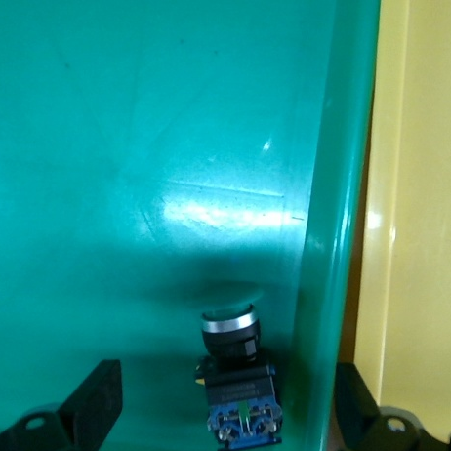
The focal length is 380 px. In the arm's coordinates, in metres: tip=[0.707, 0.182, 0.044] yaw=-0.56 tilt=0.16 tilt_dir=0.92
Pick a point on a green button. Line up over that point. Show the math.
Green button: pixel (240, 381)
Where the gripper would land: (234, 360)
Error right in the image ≈ 0.003 m
Error up in the image ≈ -0.010 m
Image right, in the arm's axes = (cos(yaw), sin(yaw)) = (cos(-0.56), sin(-0.56)) = (0.847, -0.531)
Image up, in the arm's axes = (-sin(yaw), cos(yaw)) = (0.531, 0.847)
Move = error right × image right + error up × image up = 0.003 × (0.847, -0.531) + (-0.010) × (0.531, 0.847) = (-0.003, -0.010) m
Target = tip + move = (0.707, 0.182) + (-0.003, -0.010) = (0.704, 0.172) m
Length of the move = √((-0.003)² + (-0.010)²) = 0.010 m
Already lined up (within 0.02 m)? 0.010 < 0.02, so yes
